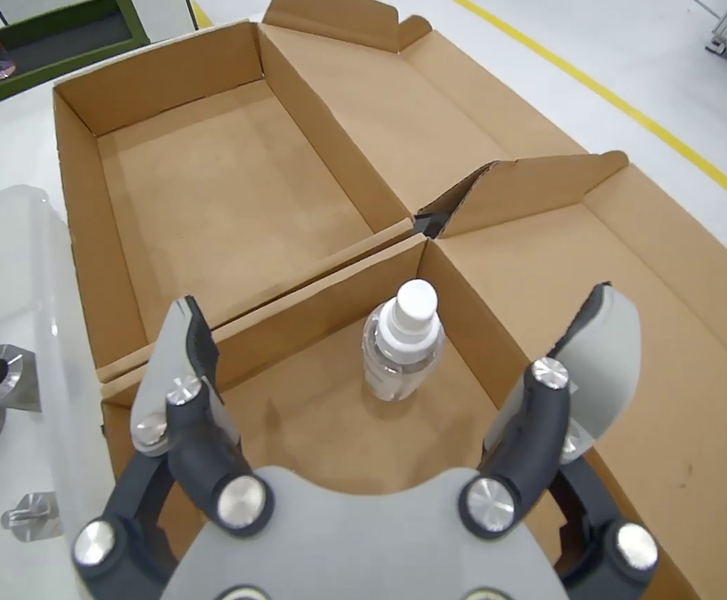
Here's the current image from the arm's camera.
Query: Depth reading at the surface at (225, 97), in cm?
Result: 37.5
Query: From the camera, how far is the surface at (204, 492), in cm?
Result: 6.8
Query: How much distance separates the camera from the surface at (253, 393), in cm?
Result: 24.7
Query: What's the as-the-crow-flies distance from the surface at (358, 272) to the surface at (225, 97), in cm?
Result: 31.8
Query: What's the z-distance of the surface at (719, 173) from the camera, in cm?
Result: 121.0
Query: What depth would a depth sensor at the camera report for the surface at (148, 170), in cm?
Result: 33.3
